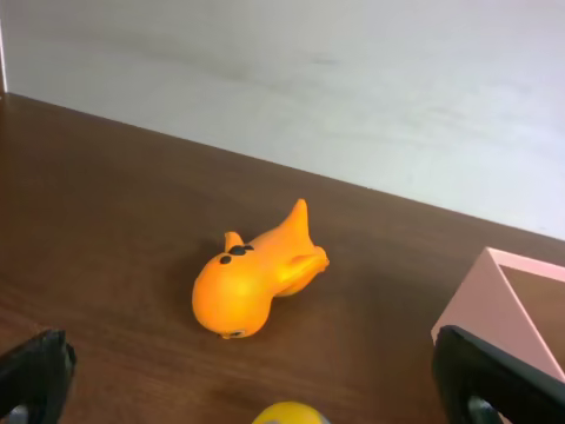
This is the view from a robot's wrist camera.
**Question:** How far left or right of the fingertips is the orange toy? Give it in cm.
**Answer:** 0.6 to the right

